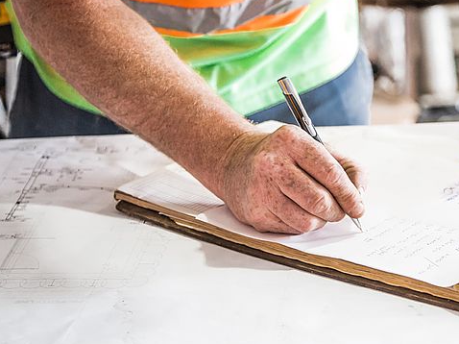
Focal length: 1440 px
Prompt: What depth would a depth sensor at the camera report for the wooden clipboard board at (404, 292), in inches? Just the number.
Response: 38.9

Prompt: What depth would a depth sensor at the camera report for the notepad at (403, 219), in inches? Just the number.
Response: 42.2

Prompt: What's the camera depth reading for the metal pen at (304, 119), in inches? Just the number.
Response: 44.1

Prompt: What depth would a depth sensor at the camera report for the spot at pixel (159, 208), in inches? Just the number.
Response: 44.1

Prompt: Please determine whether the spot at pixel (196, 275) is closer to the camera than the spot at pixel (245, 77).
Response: Yes.

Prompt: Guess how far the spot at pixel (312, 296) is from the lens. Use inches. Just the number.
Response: 39.1

